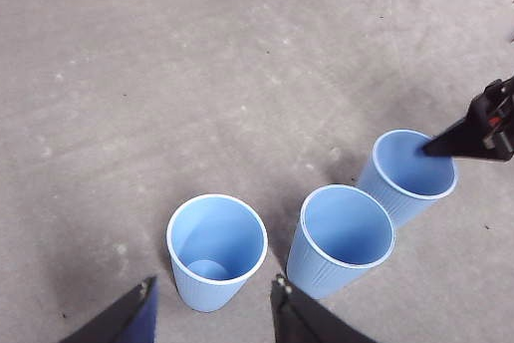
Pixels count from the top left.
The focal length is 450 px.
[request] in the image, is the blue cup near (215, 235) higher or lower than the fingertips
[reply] Higher.
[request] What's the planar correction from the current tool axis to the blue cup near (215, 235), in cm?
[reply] Left: 0.1 centimetres, down: 11.7 centimetres.
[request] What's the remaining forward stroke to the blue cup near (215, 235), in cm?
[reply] 29.5 centimetres.
